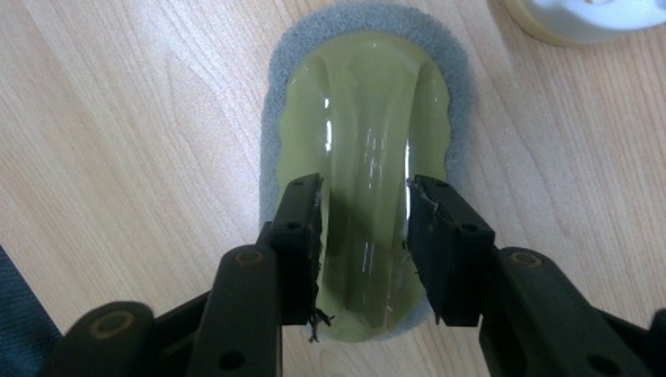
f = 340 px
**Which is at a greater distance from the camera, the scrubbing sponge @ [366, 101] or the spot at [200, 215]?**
The spot at [200, 215] lies farther out.

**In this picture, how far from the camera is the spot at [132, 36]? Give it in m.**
I'd estimate 0.144 m.

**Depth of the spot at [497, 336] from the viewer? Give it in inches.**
Its depth is about 2.6 in.

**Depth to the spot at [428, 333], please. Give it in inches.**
6.7 in.

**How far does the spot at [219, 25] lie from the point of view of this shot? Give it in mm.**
Its depth is about 142 mm.

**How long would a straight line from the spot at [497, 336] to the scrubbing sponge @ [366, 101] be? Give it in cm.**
~7.2 cm

